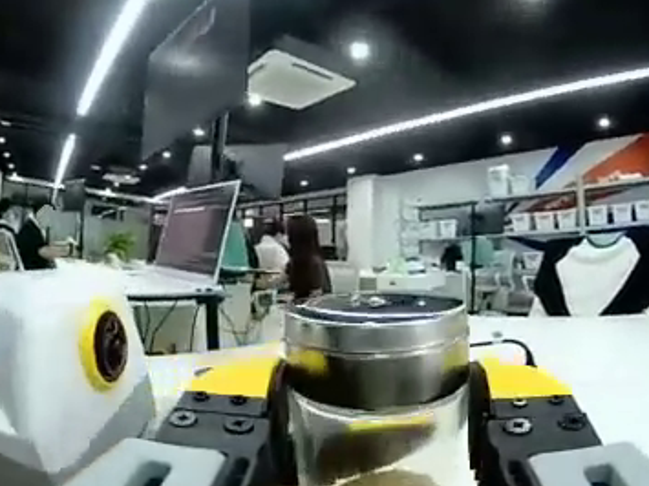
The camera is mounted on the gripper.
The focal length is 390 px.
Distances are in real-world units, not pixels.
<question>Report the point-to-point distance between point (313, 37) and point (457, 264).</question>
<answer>Roughly 11.7 ft.</answer>
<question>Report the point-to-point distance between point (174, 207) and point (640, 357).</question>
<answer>Roughly 3.8 ft.</answer>
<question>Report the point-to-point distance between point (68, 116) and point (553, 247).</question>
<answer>Roughly 19.0 ft.</answer>
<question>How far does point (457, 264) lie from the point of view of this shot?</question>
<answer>Estimated at 16.8 ft.</answer>
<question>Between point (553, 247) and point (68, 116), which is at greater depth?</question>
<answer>That would be point (68, 116).</answer>
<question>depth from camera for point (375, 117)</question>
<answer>It's 15.3 ft away.</answer>
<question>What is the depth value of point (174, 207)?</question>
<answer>About 3.5 ft.</answer>
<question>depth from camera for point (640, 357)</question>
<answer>Depth: 1.5 ft.</answer>
